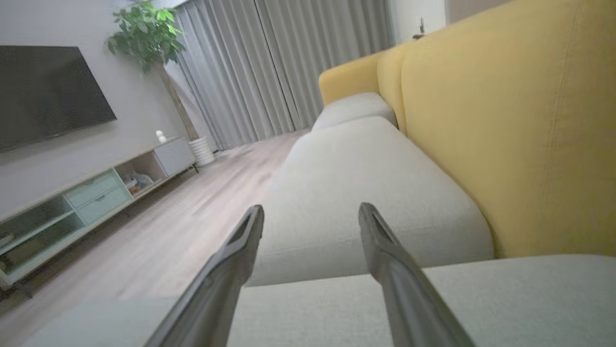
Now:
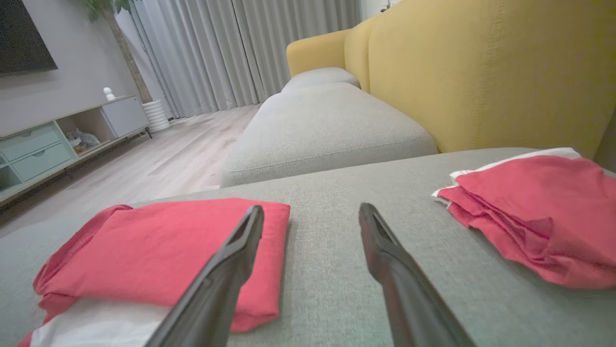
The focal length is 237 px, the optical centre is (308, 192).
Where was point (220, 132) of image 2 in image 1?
[257, 166]
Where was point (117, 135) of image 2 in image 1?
[167, 174]
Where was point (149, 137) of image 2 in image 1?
[196, 171]
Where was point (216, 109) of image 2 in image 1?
[256, 139]
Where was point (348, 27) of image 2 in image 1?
[380, 45]
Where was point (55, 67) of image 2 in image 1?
[114, 118]
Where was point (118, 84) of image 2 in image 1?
[169, 126]
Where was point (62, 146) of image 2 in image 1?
[120, 190]
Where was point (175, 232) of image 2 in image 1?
out of view
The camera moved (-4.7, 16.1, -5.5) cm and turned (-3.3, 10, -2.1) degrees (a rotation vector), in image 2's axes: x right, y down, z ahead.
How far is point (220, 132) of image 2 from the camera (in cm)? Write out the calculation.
In image 1: (257, 166)
Lens distortion: small
Without the rotation = (257, 166) rotated by (3.3, -10, 2.1) degrees = (212, 147)
Shift in y = 147 - 132 = 15 px
Pixels from centre = 147 - 192 = -45 px
Depth = (focal length · move down - pixels from centre · move ahead) / shift = (237 · 16.1 - (-45) · (-5.5)) / 15 = (3815.7 - 247.5) / 15 = 3568.2 / 15 = 237.9 cm
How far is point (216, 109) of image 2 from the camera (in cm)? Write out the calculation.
In image 1: (256, 139)
Lens distortion: small
Without the rotation = (256, 139) rotated by (3.3, -10, 2.1) degrees = (212, 118)
Shift in y = 118 - 109 = 9 px, too small to triangulate
Depth by eye ≈ 359.3 cm
